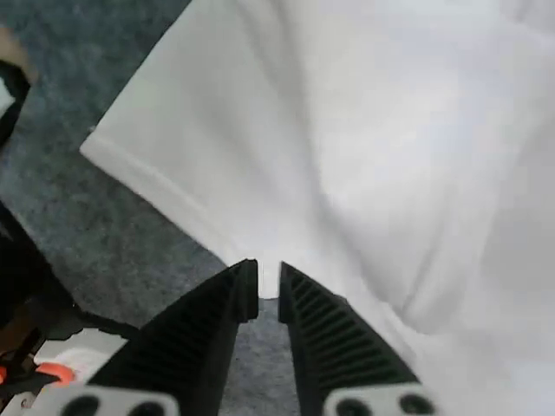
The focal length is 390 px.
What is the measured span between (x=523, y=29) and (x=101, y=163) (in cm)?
16.4

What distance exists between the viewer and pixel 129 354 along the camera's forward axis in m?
0.09

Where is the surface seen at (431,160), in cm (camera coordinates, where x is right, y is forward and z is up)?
(5.5, 14.8, 1.8)

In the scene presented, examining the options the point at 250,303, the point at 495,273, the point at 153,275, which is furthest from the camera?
the point at 153,275

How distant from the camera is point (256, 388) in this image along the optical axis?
10.49 inches

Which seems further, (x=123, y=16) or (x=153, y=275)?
(x=153, y=275)

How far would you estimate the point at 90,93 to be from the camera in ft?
0.49

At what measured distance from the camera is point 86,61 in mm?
142

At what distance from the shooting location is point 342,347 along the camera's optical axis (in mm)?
92

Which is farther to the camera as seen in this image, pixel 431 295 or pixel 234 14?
pixel 431 295

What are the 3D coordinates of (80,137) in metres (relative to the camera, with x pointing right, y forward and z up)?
(-0.085, 0.162, 0.029)

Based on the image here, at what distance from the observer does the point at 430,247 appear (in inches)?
6.82

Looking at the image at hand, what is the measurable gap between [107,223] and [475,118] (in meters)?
0.17

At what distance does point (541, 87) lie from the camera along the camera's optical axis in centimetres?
12.7

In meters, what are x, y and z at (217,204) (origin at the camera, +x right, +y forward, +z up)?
(-0.031, 0.174, 0.002)

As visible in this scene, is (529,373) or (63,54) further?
(529,373)

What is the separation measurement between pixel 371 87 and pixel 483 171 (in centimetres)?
5.4

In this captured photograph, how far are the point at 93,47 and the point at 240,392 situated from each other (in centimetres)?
23.1

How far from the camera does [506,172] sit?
14.7 centimetres

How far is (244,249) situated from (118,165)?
0.07 metres

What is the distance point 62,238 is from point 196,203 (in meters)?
0.08

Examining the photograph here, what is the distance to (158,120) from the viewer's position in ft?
0.50

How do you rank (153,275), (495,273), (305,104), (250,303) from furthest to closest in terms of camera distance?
1. (153,275)
2. (495,273)
3. (305,104)
4. (250,303)
